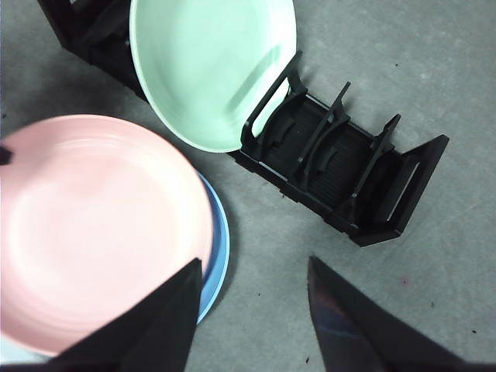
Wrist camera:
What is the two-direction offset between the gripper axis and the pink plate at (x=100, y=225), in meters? left 0.140 / down 0.077
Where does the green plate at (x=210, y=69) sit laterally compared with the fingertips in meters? left 0.043
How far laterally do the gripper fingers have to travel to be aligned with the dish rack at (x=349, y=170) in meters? right 0.107
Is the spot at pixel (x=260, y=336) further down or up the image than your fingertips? down
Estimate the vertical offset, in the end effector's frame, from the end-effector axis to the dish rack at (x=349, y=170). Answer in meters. down 0.056
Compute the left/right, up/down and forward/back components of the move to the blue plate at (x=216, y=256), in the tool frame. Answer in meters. left 0.037 / down 0.113 / forward 0.184
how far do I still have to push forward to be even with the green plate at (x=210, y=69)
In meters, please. 0.256
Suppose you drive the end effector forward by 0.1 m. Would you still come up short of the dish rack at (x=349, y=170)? yep
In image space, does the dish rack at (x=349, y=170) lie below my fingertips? nope
